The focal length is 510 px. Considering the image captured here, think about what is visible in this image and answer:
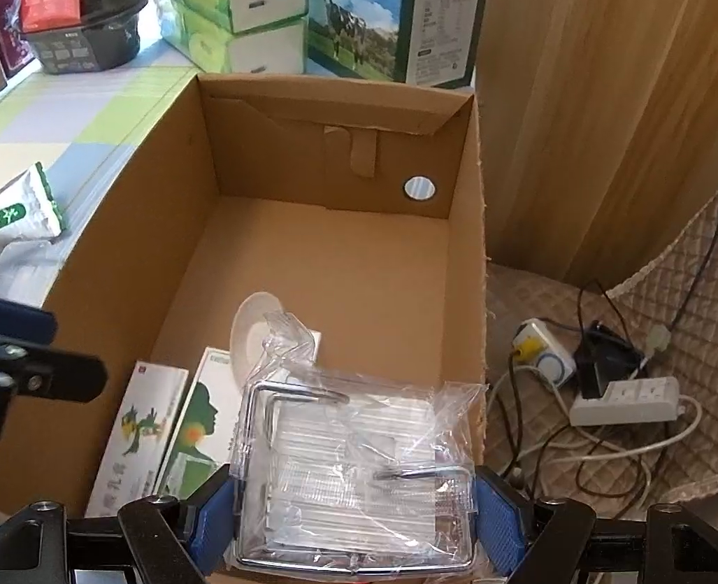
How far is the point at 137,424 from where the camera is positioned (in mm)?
296

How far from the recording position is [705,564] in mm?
64

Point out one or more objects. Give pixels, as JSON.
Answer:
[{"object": "open cardboard box", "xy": [465, 258]}, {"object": "clear plastic case", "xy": [357, 468]}]

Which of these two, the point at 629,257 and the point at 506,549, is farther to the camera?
the point at 629,257

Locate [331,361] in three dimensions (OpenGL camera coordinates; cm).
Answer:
(-1.9, -4.8, -36.3)

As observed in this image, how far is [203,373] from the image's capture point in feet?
1.042

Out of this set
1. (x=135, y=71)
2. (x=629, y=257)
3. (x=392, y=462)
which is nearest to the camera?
(x=392, y=462)

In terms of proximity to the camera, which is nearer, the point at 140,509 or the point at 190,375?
the point at 140,509

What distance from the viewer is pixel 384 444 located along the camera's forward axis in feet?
0.435

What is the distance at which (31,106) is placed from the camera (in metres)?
0.583

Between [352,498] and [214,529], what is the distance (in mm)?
37

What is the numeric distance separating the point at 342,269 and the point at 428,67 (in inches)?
10.95

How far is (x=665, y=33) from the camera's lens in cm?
55.6

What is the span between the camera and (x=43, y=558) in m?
0.061

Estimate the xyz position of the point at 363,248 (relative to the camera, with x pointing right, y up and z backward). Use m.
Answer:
(0.003, 0.035, -0.428)

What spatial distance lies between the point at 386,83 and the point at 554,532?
33.5 cm

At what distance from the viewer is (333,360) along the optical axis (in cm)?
36.4

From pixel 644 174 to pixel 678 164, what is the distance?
6.1cm
